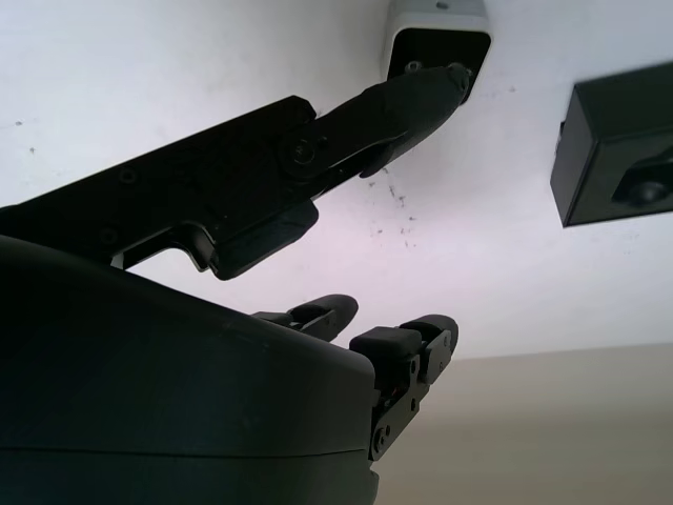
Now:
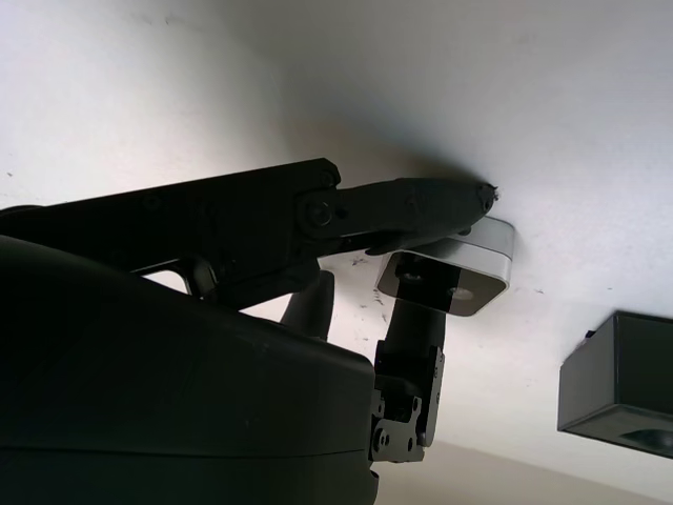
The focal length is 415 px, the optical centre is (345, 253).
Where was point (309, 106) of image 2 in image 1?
out of view
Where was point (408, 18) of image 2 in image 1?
out of view
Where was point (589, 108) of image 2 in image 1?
out of view
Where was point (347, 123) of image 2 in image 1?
out of view
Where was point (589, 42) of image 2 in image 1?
out of view
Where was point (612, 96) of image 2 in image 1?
out of view
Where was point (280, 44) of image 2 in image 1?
out of view
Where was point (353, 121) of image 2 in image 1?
out of view
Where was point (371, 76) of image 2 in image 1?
out of view
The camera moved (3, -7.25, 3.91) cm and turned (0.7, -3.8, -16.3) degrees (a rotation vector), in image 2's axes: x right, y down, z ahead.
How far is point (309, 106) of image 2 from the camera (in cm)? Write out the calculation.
In image 1: out of view, so can't triangulate
Depth ≈ 12.3 cm
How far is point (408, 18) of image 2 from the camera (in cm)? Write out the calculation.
In image 1: out of view, so can't triangulate
Depth ≈ 9.4 cm
